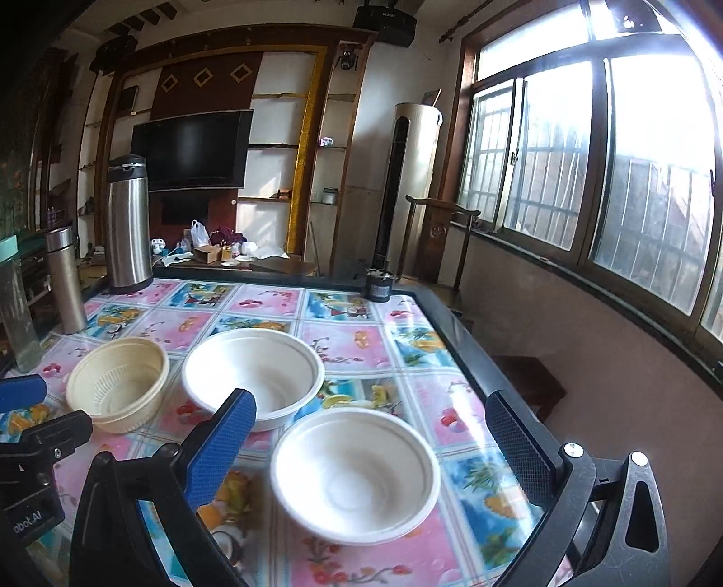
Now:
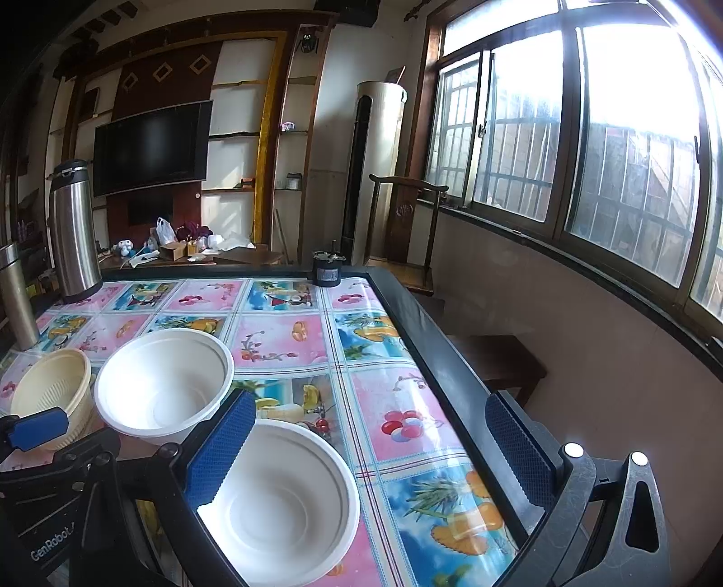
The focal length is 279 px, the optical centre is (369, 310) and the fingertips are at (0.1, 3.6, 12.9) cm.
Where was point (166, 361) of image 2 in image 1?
[250, 357]
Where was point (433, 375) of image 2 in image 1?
[477, 382]
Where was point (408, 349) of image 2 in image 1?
[455, 360]
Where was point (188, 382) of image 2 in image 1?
[268, 377]
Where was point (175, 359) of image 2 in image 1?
[258, 356]
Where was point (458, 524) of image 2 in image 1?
[504, 495]
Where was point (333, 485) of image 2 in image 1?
[417, 463]
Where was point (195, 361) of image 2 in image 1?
[278, 359]
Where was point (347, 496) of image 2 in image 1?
[431, 471]
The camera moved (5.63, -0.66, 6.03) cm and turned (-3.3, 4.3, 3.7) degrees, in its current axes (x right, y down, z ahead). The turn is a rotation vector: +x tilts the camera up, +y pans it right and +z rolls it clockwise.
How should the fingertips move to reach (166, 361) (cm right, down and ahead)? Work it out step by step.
In image 1: (250, 357)
Lens distortion: too large to triangulate
Estimated depth ≈ 24.6 cm
Right of the camera ≈ -22.5 cm
Down from the camera ≈ 5.6 cm
From the fingertips = (right, down, depth) - fingertips = (-22.5, 5.6, 24.6) - (0.1, 3.6, 12.9) = (-22.6, 2.0, 11.7) cm
Is that point where the fingertips would close? no
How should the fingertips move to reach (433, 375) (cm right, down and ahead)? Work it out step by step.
In image 1: (477, 382)
Lens distortion: too large to triangulate
Estimated depth ≈ 32.9 cm
Right of the camera ≈ 7.9 cm
Down from the camera ≈ 7.9 cm
From the fingertips = (right, down, depth) - fingertips = (7.9, 7.9, 32.9) - (0.1, 3.6, 12.9) = (7.8, 4.3, 20.0) cm
Is that point where the fingertips would close? no
